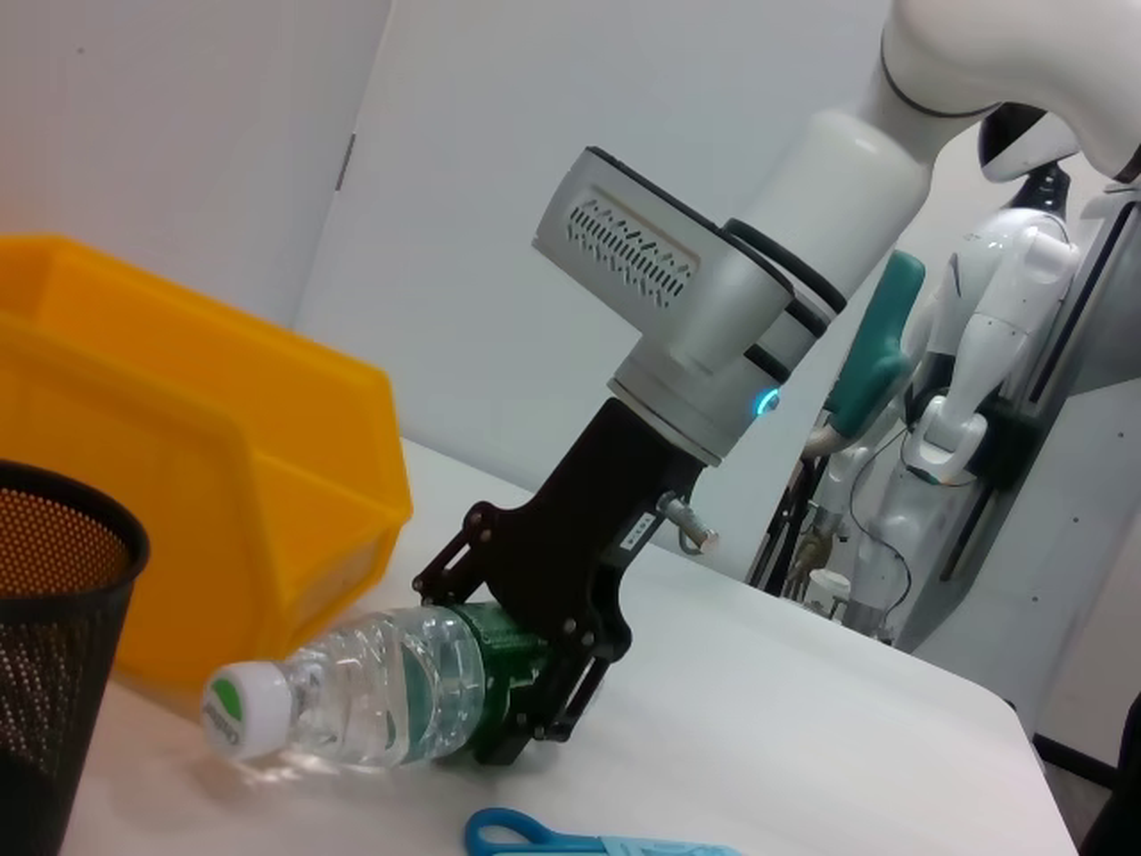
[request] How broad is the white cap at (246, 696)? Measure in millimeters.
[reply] 31
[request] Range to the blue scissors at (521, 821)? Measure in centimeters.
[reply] 41.9
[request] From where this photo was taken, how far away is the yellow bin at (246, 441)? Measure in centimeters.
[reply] 38.9
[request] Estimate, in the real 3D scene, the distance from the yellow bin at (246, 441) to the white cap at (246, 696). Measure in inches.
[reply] 3.5
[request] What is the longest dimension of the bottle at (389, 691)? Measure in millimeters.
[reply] 140
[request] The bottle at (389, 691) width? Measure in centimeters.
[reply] 5.6
